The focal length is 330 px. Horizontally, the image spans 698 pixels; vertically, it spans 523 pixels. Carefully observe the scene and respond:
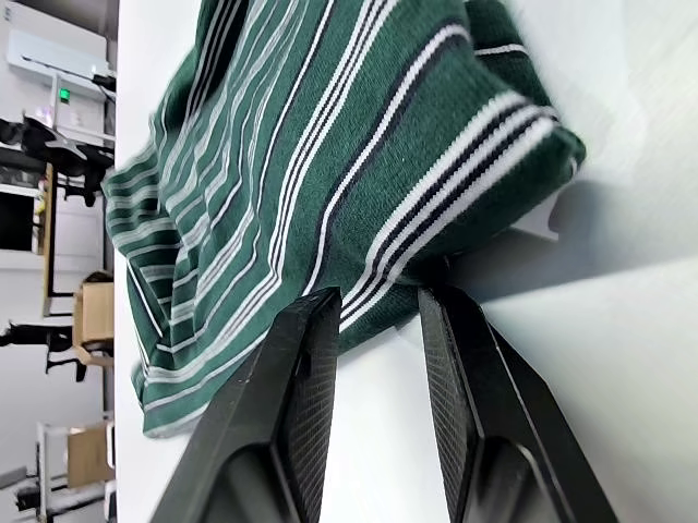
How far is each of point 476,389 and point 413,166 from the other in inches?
1.91

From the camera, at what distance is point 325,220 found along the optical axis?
10.3cm

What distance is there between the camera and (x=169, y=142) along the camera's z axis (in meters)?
0.281

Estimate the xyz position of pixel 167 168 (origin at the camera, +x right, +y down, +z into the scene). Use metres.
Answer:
(-0.163, -0.093, 0.283)

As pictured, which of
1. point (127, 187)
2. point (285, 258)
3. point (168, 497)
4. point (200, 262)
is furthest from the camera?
point (127, 187)

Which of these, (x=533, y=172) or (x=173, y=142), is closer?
(x=533, y=172)

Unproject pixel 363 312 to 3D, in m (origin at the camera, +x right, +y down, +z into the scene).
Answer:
(0.002, 0.012, 0.108)

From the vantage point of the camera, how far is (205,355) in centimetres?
20.8

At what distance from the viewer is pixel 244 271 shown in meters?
0.174

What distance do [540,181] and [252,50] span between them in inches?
7.38

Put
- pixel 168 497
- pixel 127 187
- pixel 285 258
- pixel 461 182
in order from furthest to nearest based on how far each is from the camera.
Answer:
pixel 127 187 > pixel 285 258 > pixel 461 182 > pixel 168 497

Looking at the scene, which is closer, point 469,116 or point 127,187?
point 469,116

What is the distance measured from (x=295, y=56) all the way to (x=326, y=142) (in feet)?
0.151

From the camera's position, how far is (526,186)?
0.064 metres

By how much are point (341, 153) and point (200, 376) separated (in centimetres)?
18.3

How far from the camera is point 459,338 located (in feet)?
0.212

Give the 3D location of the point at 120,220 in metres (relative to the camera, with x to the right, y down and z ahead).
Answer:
(-0.214, -0.051, 0.298)

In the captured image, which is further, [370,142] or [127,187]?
[127,187]

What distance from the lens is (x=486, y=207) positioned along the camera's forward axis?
0.070 meters

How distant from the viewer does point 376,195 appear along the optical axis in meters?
0.084

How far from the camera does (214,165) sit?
21.7 cm

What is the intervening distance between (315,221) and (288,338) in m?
0.052

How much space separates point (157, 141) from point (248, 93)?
179 mm
